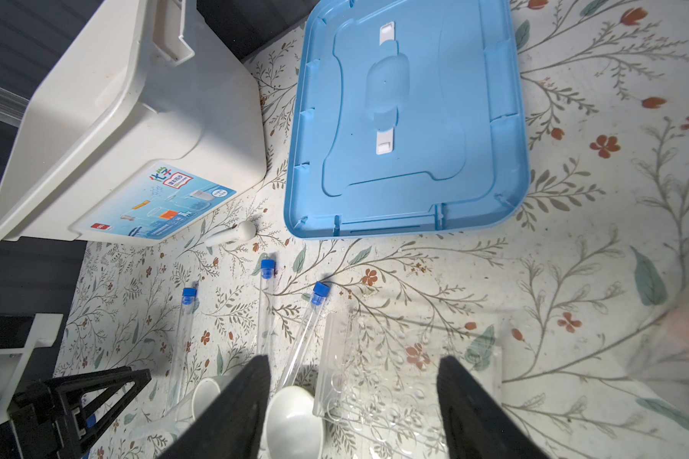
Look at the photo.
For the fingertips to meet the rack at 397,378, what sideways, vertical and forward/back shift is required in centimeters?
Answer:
3.9 centimeters right / 12.0 centimeters down / 7.7 centimeters forward
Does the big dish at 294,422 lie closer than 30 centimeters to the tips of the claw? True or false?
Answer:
true
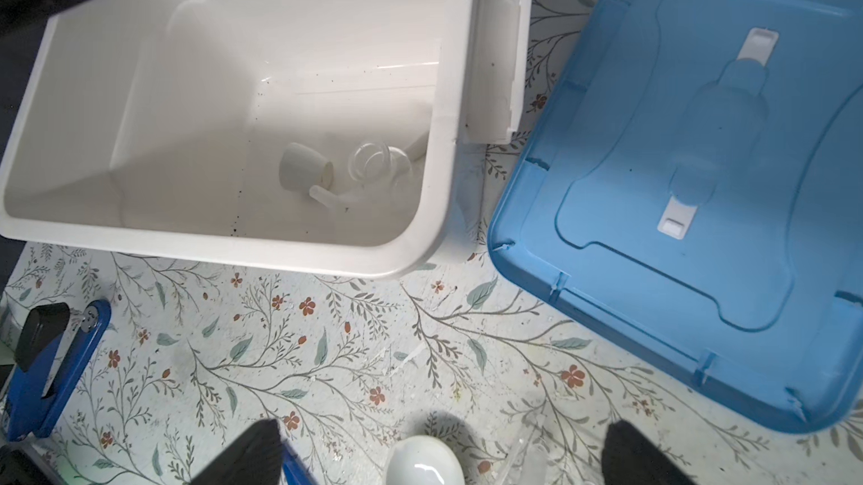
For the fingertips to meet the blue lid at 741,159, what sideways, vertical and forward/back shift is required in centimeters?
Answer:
22.0 centimeters right / 0.4 centimeters up / 20.1 centimeters forward
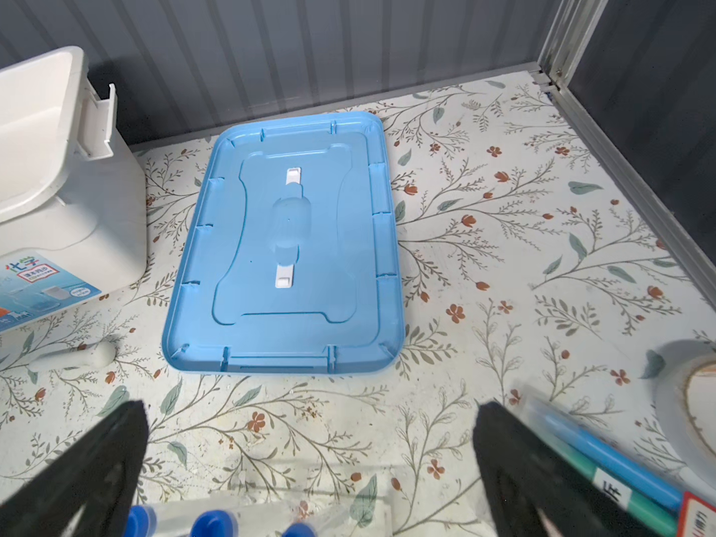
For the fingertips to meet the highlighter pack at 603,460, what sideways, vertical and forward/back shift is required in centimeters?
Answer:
20.9 centimeters right / 15.7 centimeters down / 8.0 centimeters forward
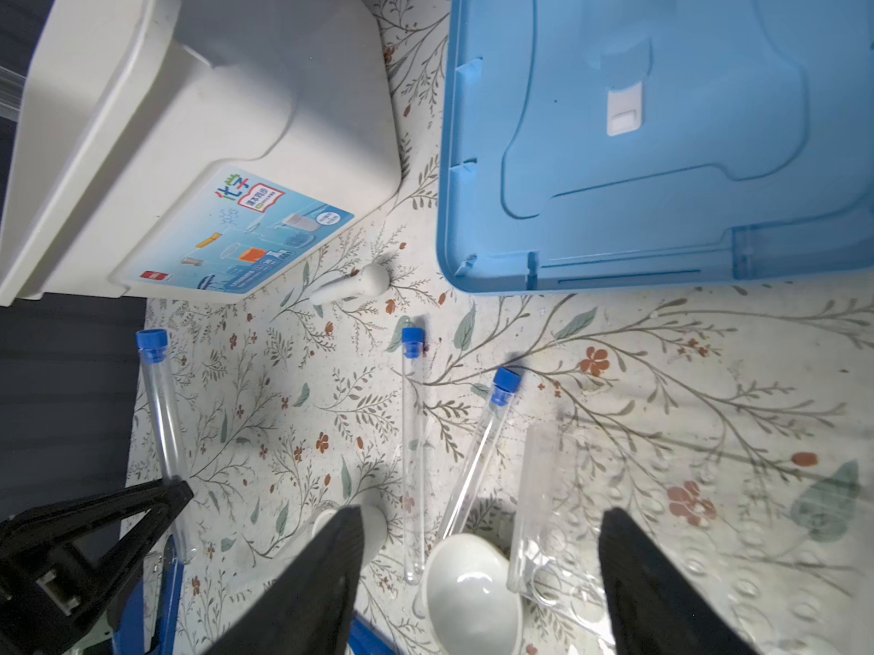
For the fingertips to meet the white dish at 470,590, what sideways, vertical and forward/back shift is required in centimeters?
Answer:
0.5 centimeters left / 14.2 centimeters down / 6.3 centimeters forward
